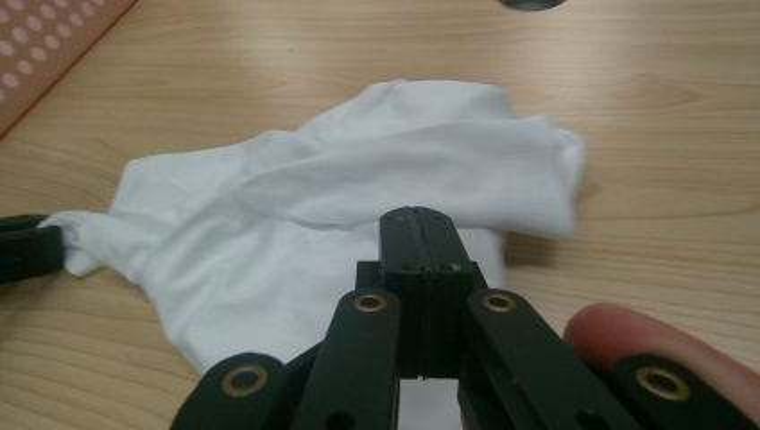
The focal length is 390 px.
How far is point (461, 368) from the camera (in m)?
0.078
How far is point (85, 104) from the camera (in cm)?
28.8
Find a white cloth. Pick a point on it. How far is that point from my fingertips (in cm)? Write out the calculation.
Where the fingertips would meet: pixel (410, 237), depth ≈ 11.2 cm
White cloth: pixel (235, 228), depth ≈ 18.0 cm
Forward = object depth - fingertip depth = 18.0 - 11.2 = 6.8 cm
Right of the fingertips ≈ -7.5 cm
Down from the fingertips ≈ 0.0 cm
Total distance = √(forward² + right² + down²) = √(6.8² + (-7.5)² + 0.0²) = 10.1 cm
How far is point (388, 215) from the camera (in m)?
0.116
